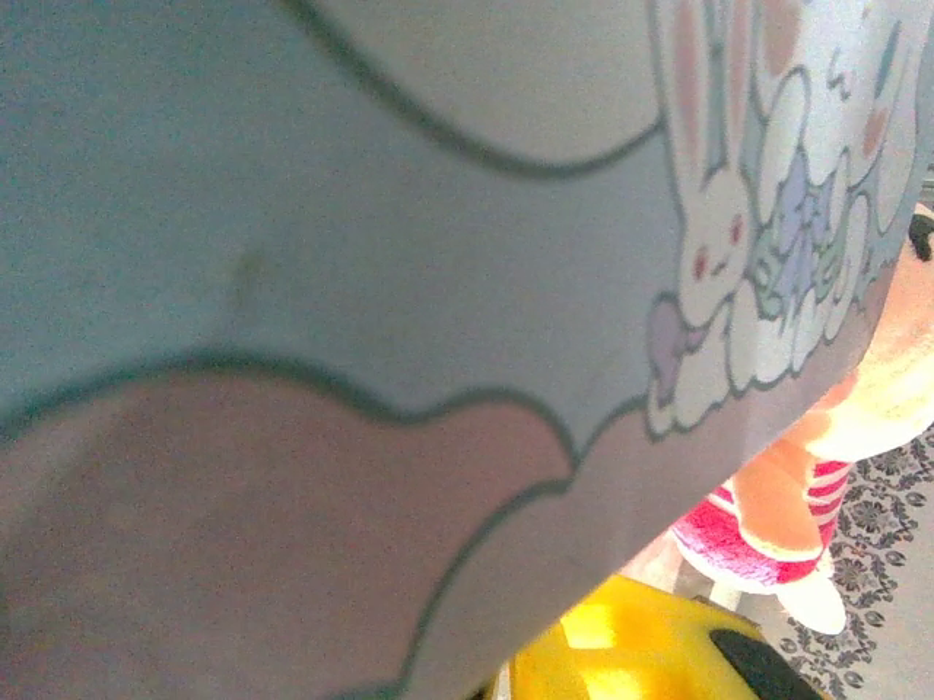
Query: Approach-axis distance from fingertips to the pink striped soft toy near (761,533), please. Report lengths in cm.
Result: 10cm
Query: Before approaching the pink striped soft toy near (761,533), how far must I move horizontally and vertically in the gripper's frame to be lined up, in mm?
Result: right: 114mm, down: 85mm
